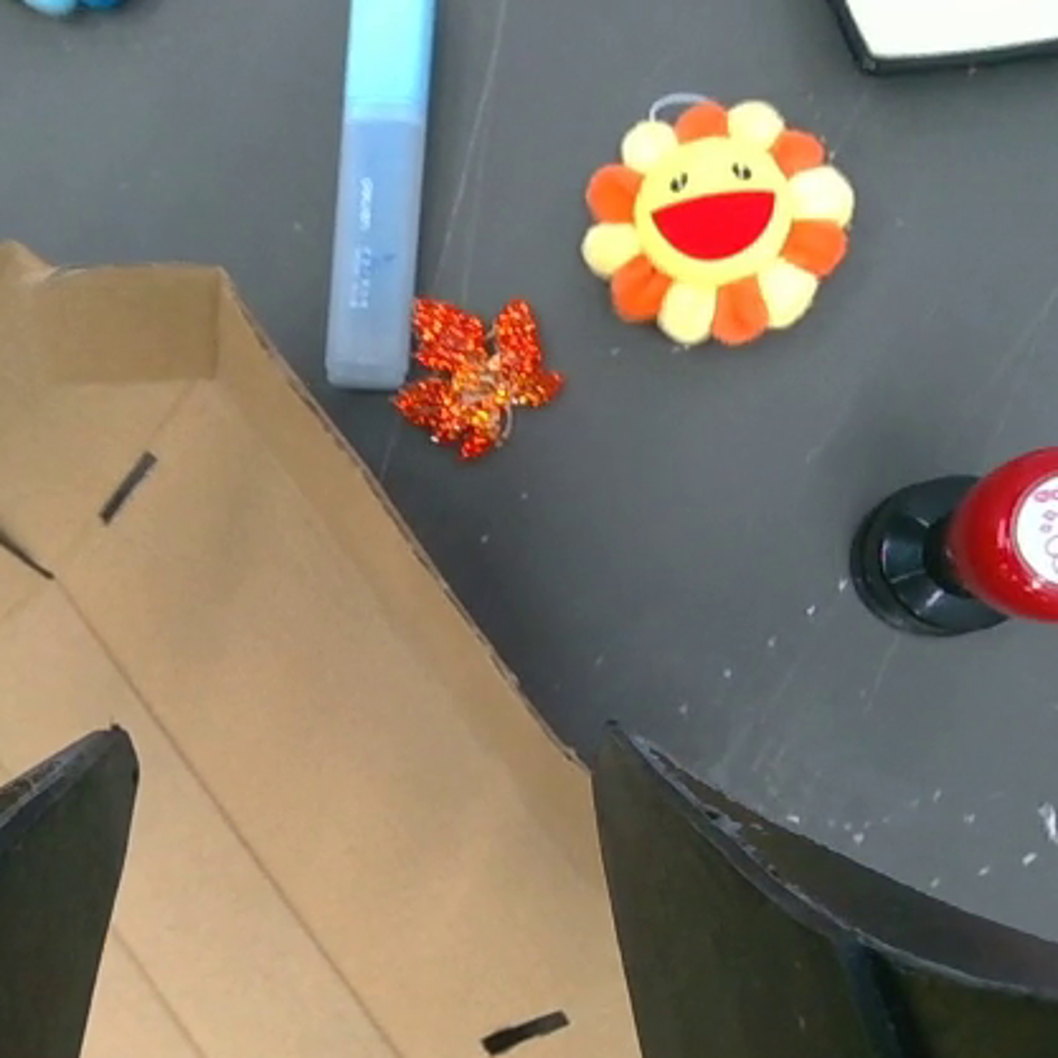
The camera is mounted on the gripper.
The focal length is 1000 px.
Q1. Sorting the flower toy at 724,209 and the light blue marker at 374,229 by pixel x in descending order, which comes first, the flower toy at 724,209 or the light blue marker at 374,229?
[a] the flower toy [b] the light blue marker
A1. a

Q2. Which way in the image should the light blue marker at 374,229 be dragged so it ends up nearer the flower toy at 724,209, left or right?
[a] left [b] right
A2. b

